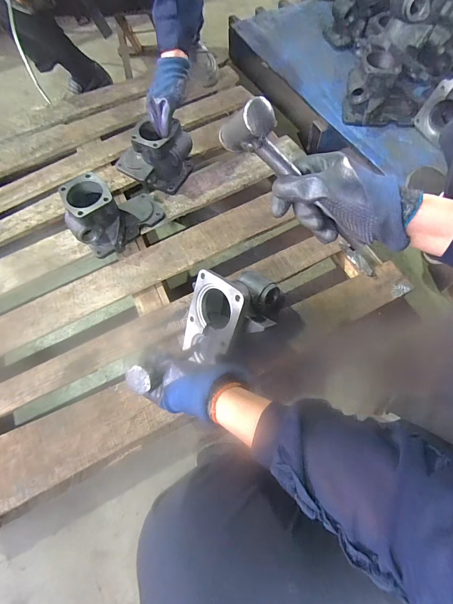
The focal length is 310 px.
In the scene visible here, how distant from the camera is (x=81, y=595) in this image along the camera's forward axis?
563 mm

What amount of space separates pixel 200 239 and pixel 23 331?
42.3 cm

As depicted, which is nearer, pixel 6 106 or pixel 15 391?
pixel 15 391

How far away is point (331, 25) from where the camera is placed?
976 millimetres

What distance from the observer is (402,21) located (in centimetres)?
67.8

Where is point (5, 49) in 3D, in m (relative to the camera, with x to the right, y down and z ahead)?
(-0.897, -1.024, 1.268)

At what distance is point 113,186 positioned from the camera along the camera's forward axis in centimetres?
79.3

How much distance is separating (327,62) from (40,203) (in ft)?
2.984

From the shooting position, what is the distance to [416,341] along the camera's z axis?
2.019 ft

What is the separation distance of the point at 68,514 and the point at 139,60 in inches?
57.44

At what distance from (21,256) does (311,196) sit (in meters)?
0.679

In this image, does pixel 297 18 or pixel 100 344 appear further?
pixel 297 18

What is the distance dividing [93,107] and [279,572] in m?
1.117

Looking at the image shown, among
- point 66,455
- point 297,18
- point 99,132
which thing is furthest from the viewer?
point 297,18

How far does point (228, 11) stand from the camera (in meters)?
1.328

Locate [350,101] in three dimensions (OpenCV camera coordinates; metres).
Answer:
(0.321, -0.521, 0.812)

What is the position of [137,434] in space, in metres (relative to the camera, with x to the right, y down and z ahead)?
(-0.159, 0.236, 0.558)

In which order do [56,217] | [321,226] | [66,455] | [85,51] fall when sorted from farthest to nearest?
[85,51] → [56,217] → [66,455] → [321,226]

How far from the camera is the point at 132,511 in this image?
24.20 inches

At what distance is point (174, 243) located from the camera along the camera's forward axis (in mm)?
719

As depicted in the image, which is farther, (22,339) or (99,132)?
(99,132)

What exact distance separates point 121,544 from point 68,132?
1.007m

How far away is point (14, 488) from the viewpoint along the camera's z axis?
0.531 metres
